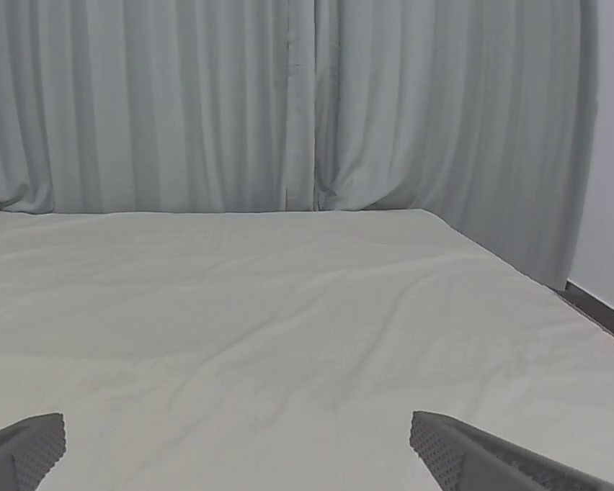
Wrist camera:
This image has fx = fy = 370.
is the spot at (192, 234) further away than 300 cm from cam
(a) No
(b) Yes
a
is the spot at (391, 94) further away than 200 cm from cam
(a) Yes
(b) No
b
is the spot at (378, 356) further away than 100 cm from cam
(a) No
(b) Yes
a
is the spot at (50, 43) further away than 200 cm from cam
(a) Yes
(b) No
b
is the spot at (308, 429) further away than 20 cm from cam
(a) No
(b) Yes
b
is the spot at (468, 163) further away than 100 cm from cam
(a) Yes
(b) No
a
